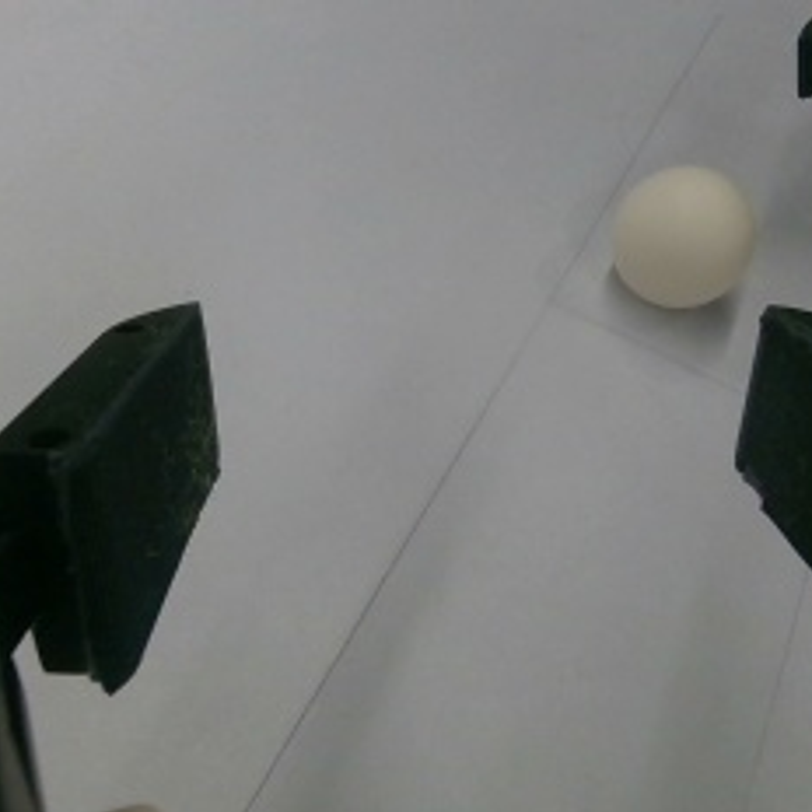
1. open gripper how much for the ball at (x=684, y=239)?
1.5 inches.
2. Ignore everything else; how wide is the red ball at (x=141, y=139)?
Not in view.
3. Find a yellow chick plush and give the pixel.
Not in the image.
